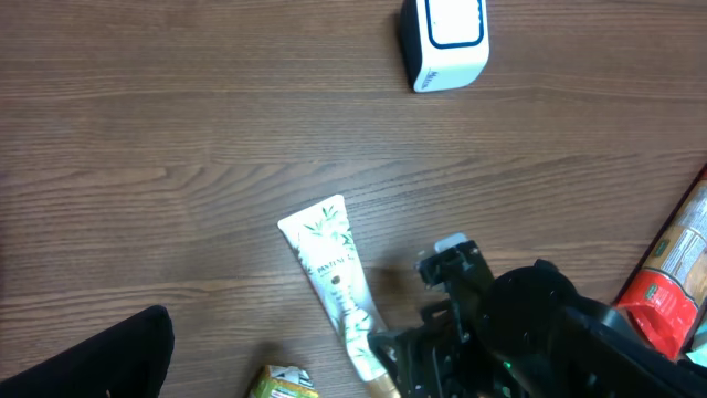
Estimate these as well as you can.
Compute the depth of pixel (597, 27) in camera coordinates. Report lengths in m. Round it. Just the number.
0.55

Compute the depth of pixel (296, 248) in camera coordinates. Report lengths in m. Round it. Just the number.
0.39

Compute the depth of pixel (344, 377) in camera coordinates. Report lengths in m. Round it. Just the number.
0.38

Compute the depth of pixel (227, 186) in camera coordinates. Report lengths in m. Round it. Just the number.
0.39

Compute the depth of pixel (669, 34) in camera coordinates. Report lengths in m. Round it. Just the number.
0.58

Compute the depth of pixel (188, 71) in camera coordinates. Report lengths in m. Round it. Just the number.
0.41

